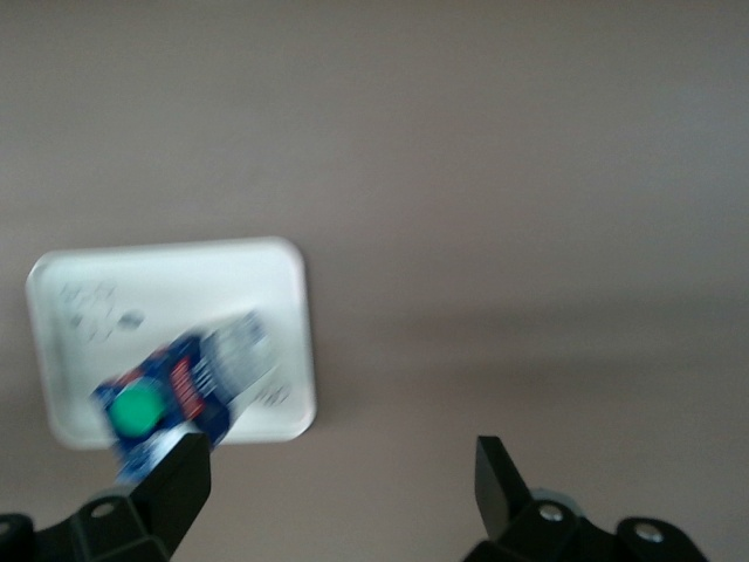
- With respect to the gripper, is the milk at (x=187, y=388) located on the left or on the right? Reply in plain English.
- To bring the tool in line with the milk at (x=187, y=388), nudge it left.
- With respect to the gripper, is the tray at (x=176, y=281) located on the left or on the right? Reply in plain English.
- To bring the tool in line with the tray at (x=176, y=281), nudge it left.
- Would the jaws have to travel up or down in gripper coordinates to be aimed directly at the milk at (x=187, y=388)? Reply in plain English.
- In gripper coordinates, pointing straight at the milk at (x=187, y=388) requires the gripper to move down.
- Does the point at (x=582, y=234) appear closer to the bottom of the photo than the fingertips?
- No.
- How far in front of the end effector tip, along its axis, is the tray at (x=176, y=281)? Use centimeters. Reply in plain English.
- The approach-axis offset between the TCP and the tray at (x=176, y=281) is 35.1 centimetres.
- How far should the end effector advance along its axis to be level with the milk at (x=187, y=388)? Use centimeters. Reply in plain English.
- The approach-axis offset between the TCP and the milk at (x=187, y=388) is 17.3 centimetres.
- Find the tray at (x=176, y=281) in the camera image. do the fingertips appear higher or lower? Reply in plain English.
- In the camera image, the fingertips appear lower than the tray at (x=176, y=281).
